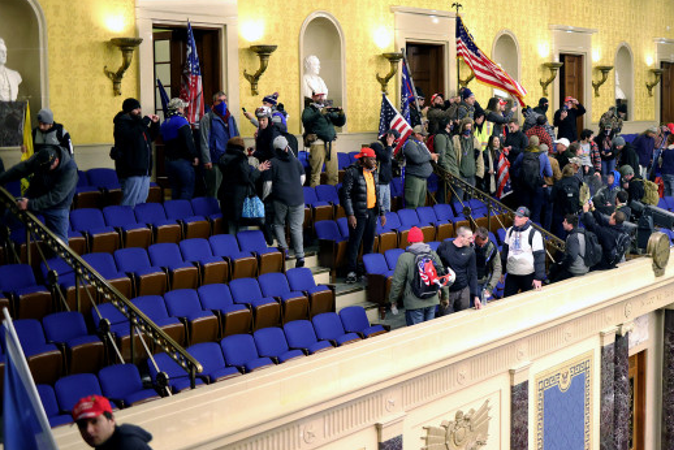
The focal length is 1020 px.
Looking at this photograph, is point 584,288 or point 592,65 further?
point 592,65

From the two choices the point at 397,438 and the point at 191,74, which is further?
the point at 191,74

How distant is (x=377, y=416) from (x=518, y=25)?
1260 cm

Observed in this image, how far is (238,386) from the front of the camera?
8.04 m

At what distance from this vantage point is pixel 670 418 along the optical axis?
1607 centimetres

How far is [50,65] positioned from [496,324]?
20.5ft

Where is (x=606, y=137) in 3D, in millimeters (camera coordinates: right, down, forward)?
(4445, -1444, 16573)

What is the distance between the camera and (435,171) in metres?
14.6

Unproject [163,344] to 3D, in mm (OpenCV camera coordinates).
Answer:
(-1392, 954, 8282)

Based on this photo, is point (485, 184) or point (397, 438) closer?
point (397, 438)

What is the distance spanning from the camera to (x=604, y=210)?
1355 cm

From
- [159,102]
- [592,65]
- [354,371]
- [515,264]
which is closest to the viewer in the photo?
[354,371]

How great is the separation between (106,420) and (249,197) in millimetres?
6263

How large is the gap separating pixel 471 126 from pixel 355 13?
347cm

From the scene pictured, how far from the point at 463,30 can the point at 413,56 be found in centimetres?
183

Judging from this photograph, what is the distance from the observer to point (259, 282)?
10.5 meters

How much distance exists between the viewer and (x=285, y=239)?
38.5ft

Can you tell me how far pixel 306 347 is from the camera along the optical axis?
9.69m

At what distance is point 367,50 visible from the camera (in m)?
16.9

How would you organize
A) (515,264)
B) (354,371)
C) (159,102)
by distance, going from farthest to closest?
(159,102) > (515,264) > (354,371)

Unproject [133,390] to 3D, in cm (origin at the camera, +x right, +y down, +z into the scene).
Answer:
(-160, 131, 815)

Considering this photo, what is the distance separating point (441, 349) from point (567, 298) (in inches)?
112

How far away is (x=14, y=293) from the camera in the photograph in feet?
28.6
